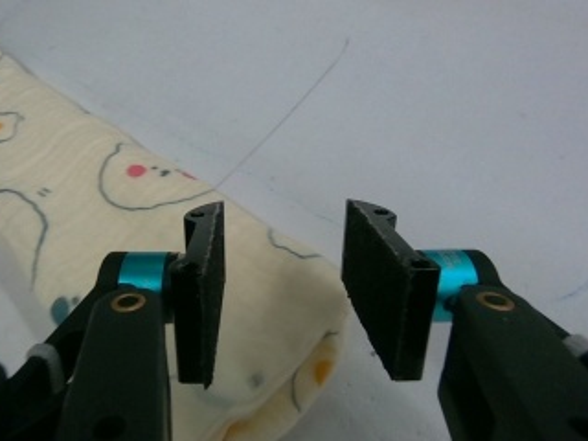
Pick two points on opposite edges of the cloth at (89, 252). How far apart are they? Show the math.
Real size ~ 7.1 cm
Opposite edges: (41, 301), (174, 166)
Size in pixels = sqrt((174 - 41)**2 + (301 - 166)**2) = 190 px
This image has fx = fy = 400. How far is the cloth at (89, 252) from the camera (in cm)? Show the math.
Distance from the camera = focal length * real size / size in pixels = 400 * 7.1 / 190 = 14.9 cm
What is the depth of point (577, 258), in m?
0.125
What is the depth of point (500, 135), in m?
0.154
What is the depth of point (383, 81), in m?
0.184
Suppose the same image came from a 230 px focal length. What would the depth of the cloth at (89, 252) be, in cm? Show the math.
Distance from the camera = focal length * real size / size in pixels = 230 * 7.1 / 190 = 8.6 cm
